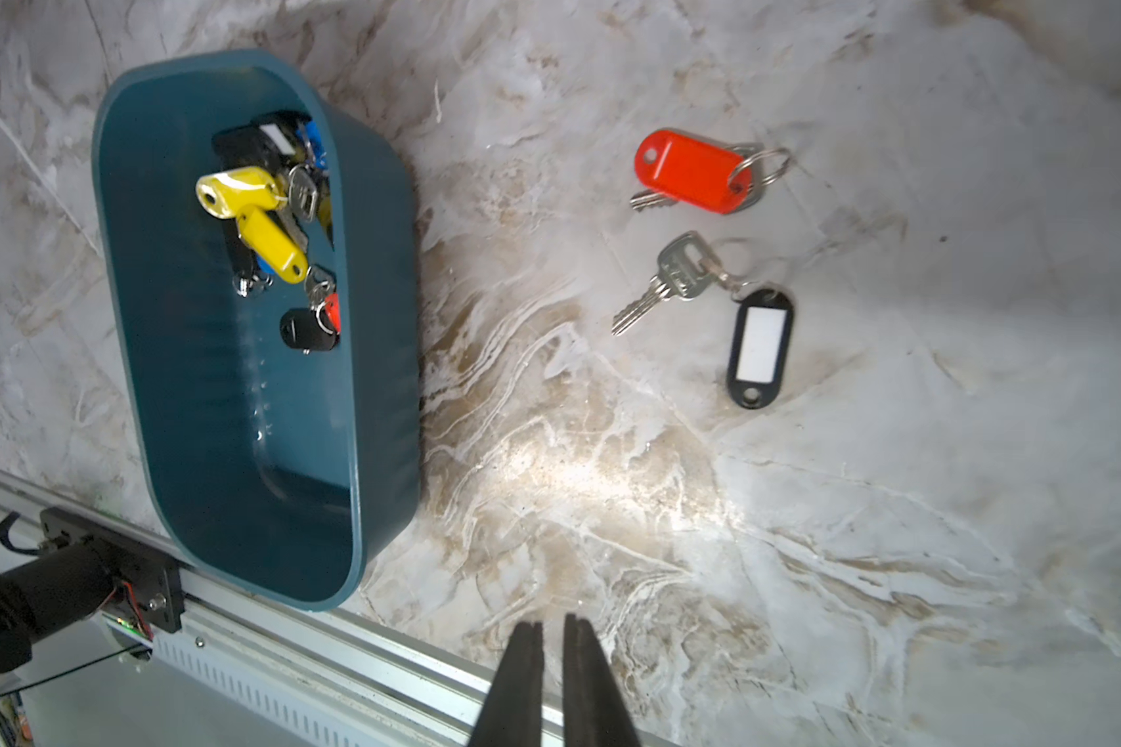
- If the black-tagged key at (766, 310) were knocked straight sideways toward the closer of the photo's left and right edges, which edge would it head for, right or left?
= right
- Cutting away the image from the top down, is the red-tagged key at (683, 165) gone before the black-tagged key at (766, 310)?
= yes
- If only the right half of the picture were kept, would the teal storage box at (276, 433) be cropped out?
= yes
